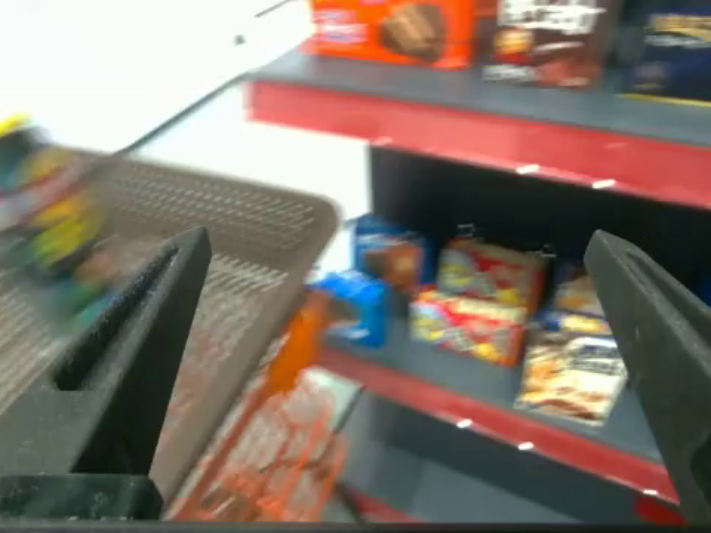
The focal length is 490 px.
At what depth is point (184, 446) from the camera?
10.01 inches

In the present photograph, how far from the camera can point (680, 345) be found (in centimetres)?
8.6

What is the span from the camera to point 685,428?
8.5 centimetres

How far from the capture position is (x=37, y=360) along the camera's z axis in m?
0.377

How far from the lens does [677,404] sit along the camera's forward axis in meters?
0.087

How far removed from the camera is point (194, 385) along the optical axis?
363 mm

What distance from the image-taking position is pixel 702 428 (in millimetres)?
80

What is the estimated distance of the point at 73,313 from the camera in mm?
313

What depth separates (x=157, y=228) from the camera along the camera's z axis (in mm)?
475
